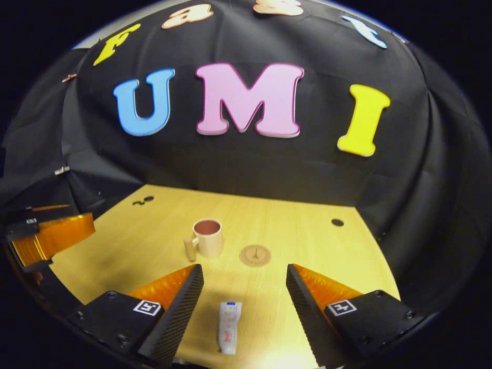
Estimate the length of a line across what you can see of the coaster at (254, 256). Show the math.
True span: about 8.7 cm
Edges: (239, 255), (271, 255)
Span in pixels = 271 - 239 = 32 px
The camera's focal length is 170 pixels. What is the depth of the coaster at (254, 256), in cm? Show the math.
Distance from the camera = focal length * true span / span in pixels = 170 * 8.7 / 32 = 46.2 cm
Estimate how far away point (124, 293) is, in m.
0.268
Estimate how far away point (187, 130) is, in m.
0.566
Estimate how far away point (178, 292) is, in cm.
9.0
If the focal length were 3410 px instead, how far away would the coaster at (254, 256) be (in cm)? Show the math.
Distance from the camera = focal length * true span / span in pixels = 3410 * 8.7 / 32 = 927.1 cm
